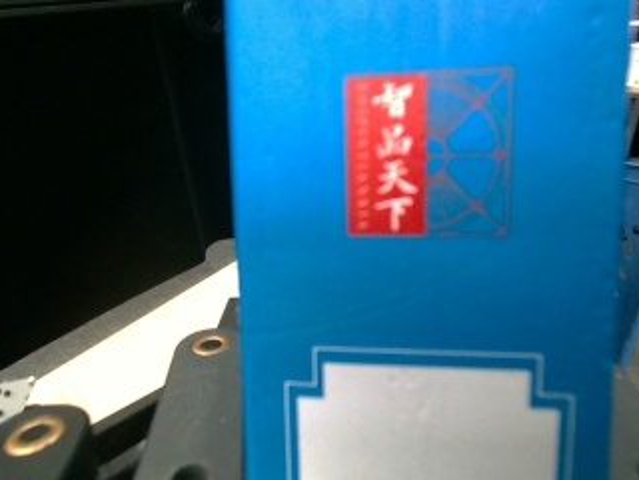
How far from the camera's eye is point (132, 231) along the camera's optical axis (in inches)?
55.57

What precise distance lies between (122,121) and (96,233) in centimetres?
34.4

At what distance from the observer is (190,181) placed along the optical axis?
1546 mm

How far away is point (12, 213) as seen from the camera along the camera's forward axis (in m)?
1.112

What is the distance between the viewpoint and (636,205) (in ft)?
1.073

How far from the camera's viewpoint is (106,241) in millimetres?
1348

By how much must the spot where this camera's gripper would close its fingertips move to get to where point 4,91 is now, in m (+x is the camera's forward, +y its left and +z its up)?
(0.915, 0.757, 0.360)

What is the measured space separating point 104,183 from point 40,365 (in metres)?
0.552

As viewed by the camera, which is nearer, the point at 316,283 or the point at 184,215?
the point at 316,283

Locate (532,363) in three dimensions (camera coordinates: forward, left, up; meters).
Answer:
(0.051, -0.025, -0.015)

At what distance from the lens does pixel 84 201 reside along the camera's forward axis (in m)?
1.253

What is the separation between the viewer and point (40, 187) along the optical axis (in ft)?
3.771

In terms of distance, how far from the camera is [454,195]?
50 millimetres

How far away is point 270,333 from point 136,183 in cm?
145.0

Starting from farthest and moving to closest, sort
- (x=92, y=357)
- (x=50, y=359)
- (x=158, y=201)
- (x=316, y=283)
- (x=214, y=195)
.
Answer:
(x=214, y=195) → (x=158, y=201) → (x=50, y=359) → (x=92, y=357) → (x=316, y=283)

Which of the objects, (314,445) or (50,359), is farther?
(50,359)

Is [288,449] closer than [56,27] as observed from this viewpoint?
Yes

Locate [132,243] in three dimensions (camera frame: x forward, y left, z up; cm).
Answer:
(142.5, 61.3, -1.0)

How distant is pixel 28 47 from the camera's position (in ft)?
3.419

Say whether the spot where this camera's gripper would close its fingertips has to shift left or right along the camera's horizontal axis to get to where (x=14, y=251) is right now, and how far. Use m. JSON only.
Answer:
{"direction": "left", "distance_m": 0.812}

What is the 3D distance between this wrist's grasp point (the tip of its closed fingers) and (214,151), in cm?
156.2

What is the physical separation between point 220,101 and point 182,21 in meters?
0.282

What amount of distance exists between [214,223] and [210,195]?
0.389ft

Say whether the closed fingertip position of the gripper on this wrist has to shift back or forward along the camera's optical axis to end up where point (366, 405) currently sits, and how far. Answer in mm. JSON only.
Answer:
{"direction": "back", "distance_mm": 57}

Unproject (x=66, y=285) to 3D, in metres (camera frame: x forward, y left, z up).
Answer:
(1.283, 0.747, -0.133)

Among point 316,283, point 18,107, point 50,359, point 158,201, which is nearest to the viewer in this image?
point 316,283

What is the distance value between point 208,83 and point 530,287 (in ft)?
5.183
